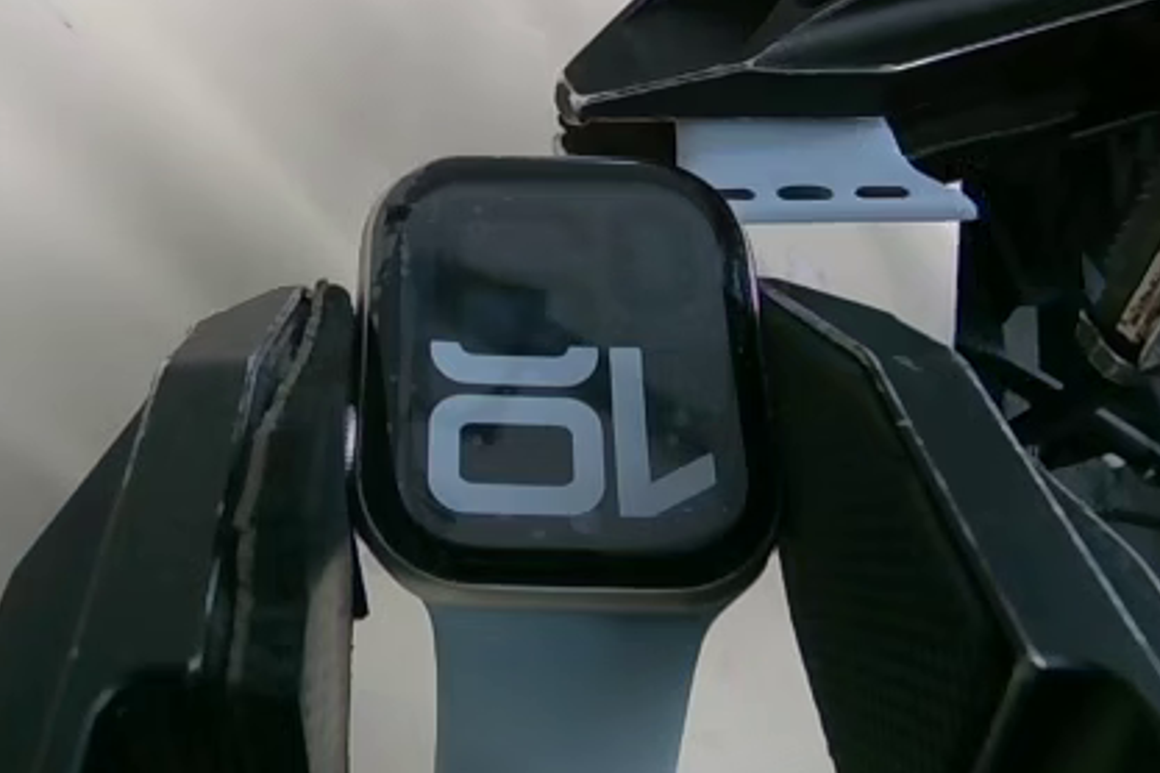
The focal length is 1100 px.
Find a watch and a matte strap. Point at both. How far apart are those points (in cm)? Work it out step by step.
Watch: pixel (563, 479), depth ≈ 8.5 cm
Matte strap: pixel (557, 702), depth ≈ 8.8 cm
Offset across the image ≈ 1.8 cm
Depth offset = 8.8 - 8.5 = 0.3 cm
Total distance = √(offset across the image² + depth offset²) = √(1.8² + 0.3²) = 1.8 cm
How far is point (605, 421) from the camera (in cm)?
8.7
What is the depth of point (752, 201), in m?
0.100
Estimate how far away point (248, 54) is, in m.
0.166
